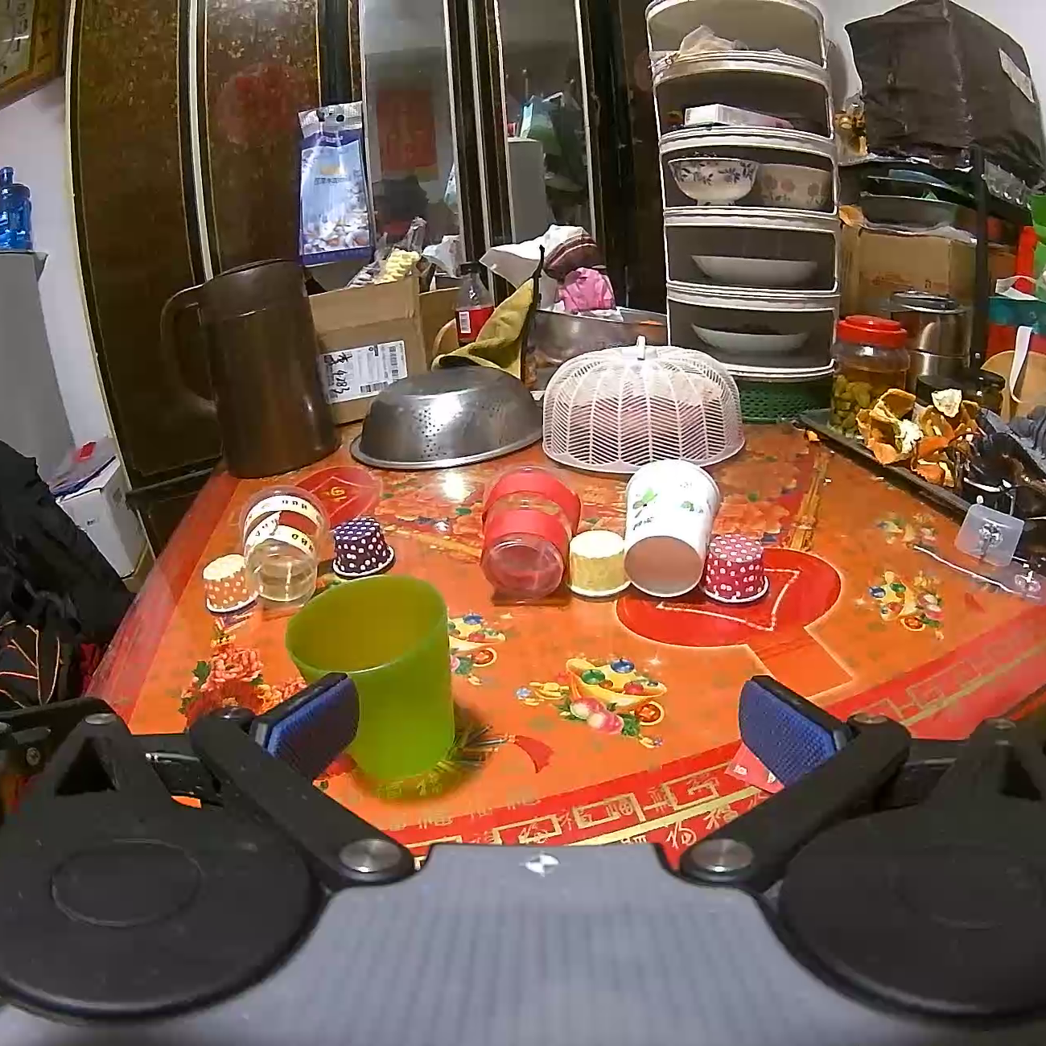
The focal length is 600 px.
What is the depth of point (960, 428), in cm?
51.8
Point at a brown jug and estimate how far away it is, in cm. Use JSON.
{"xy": [269, 405], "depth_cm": 65.8}
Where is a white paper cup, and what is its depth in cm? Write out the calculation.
Pixel: (671, 499)
Endpoints: (626, 527), (710, 530)
Apparent span = √((710 - 626)² + (530 - 527)²) = 84 px
Real span ≈ 5.7 cm
Distance from the camera = focal length × real span / apparent span = 600 × 5.7 / 84 = 40.7 cm
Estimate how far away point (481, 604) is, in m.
0.415
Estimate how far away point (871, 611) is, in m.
0.367
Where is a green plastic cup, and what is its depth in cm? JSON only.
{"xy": [376, 630], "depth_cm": 28.3}
